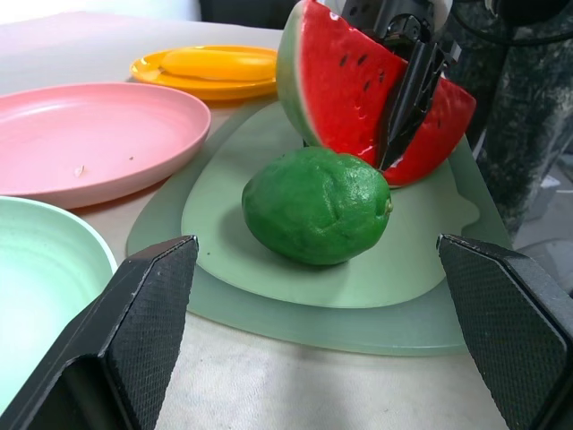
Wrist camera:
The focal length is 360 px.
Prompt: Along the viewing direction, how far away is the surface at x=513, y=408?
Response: About 0.069 m

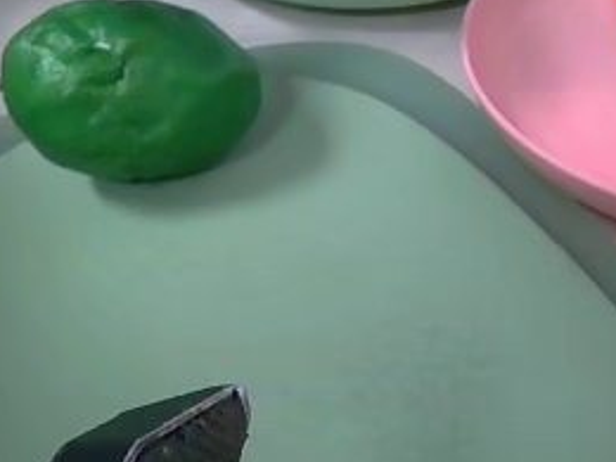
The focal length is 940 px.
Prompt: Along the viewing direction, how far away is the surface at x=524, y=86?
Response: About 0.317 m

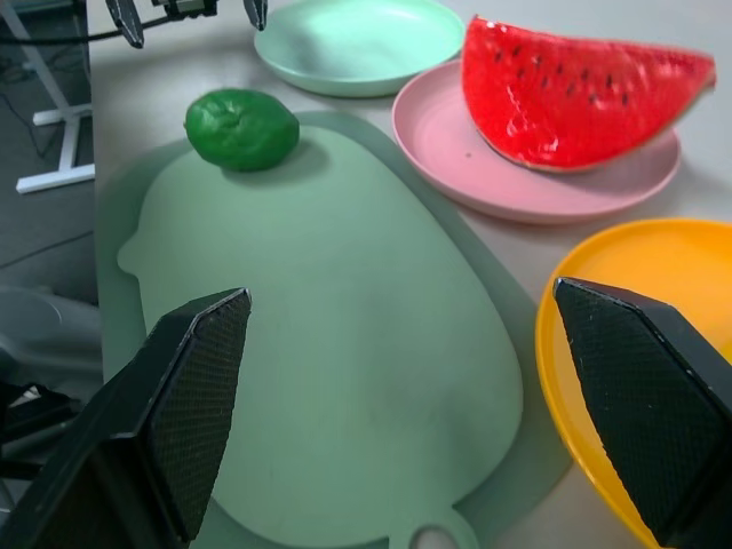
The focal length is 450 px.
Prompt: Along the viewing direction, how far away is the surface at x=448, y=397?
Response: About 0.203 m

